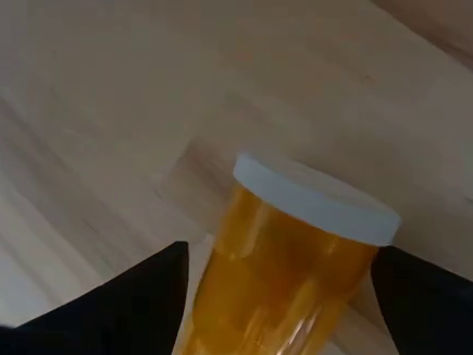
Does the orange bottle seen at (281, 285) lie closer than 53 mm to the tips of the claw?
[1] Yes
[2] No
[1]

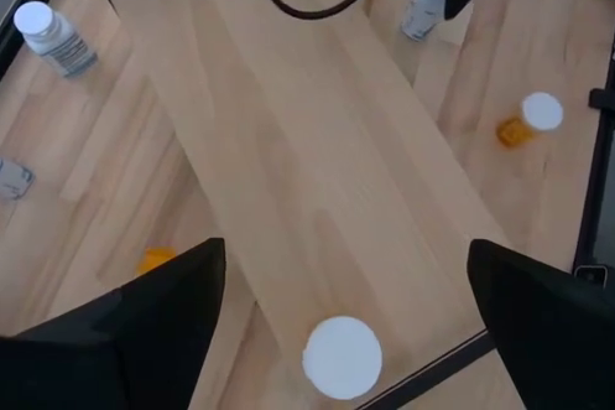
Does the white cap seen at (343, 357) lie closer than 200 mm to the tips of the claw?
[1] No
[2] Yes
[2]

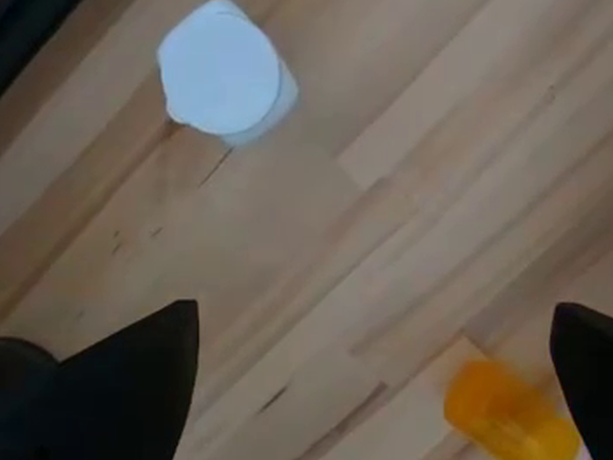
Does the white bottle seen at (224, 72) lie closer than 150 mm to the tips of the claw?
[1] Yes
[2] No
[1]

